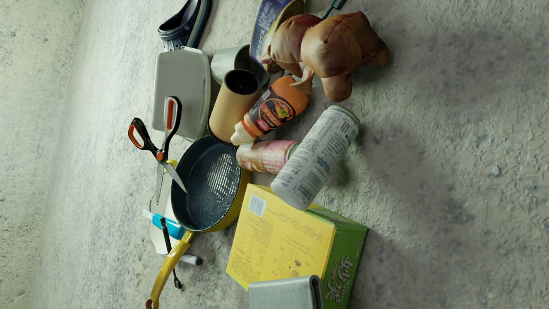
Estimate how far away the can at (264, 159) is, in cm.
66.4
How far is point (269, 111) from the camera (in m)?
0.628
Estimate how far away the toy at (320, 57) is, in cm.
58.0
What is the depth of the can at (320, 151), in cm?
53.5
